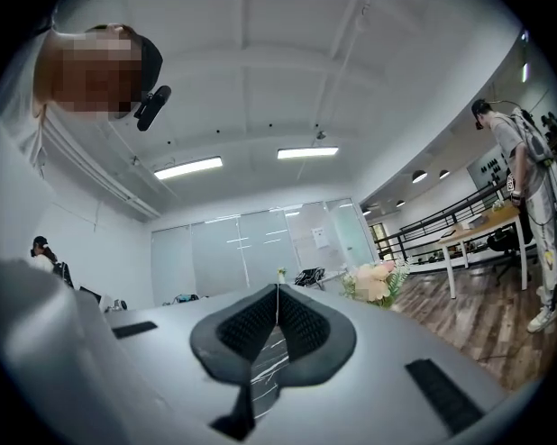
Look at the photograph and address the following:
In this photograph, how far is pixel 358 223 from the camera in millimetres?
3318

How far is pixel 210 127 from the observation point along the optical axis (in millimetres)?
2180

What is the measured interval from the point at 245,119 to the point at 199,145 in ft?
3.522

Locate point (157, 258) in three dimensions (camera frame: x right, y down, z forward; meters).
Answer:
(-2.809, 0.861, 2.486)

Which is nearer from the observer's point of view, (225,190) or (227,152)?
(227,152)

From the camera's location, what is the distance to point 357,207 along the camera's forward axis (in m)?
3.426

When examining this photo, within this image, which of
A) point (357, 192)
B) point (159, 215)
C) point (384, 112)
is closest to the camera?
point (384, 112)

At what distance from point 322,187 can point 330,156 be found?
891mm

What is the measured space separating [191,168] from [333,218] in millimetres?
3225

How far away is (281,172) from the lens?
3.583 meters

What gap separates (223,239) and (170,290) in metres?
1.654

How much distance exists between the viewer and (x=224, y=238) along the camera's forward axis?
9.326 ft

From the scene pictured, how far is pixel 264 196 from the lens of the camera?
3.278m

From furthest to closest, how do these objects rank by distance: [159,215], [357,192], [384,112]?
[357,192] → [159,215] → [384,112]

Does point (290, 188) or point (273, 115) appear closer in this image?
point (273, 115)

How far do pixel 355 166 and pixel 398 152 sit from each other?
1371 millimetres

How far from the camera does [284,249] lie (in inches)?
113.93

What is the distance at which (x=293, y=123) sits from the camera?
100.07 inches

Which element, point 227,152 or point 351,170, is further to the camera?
point 351,170

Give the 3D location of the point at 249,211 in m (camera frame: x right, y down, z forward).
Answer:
(-0.684, -0.262, 3.110)

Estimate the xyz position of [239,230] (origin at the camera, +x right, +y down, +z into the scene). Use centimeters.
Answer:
(-86.9, 17.1, 293.6)

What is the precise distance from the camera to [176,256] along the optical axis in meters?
2.572

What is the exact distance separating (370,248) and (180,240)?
4.627m
